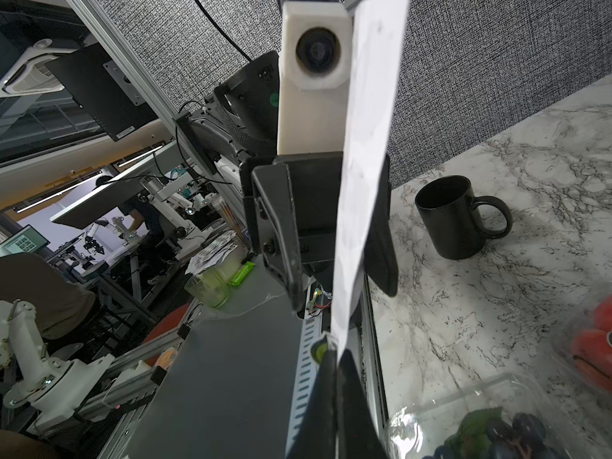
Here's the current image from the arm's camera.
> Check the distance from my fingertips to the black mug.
approx. 34.3 cm
